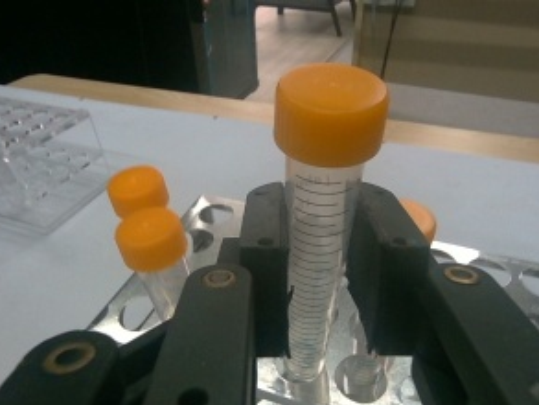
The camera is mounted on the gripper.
Operator: Which border of the image, left or right, is nearer to the orange-capped tube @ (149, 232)?
Robot: left
Operator: Suppose the orange cap @ (330, 96) leans over sideways onto the orange-capped tube. Which side of the orange cap @ (330, 96) should be propped, right or left, camera's view?
Robot: left
